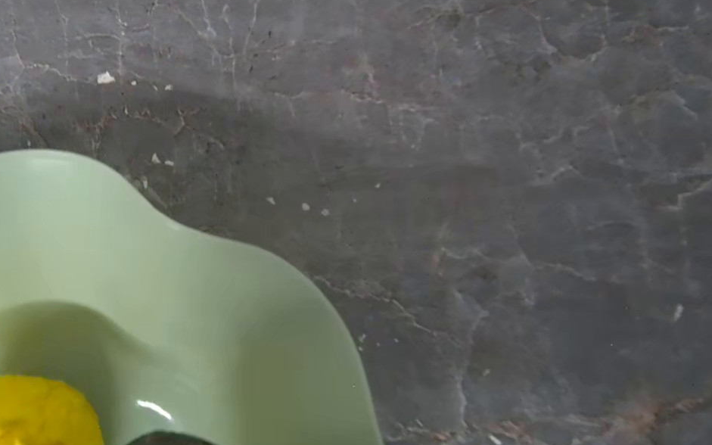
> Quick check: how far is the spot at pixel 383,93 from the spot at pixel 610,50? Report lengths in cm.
That's roughly 8.8 cm.
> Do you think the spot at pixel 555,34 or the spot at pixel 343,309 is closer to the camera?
The spot at pixel 343,309 is nearer.
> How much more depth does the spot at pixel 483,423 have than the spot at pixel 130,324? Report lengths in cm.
By about 5.4 cm.
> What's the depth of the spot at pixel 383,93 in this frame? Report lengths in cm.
Roughly 21.4 cm from the viewpoint.
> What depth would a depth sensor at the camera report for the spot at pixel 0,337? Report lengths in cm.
The camera is 14.6 cm from the spot at pixel 0,337.
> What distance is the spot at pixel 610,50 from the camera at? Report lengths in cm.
Approximately 24.0 cm.
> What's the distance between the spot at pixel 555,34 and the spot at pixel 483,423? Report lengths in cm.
About 14.3 cm, straight-line.
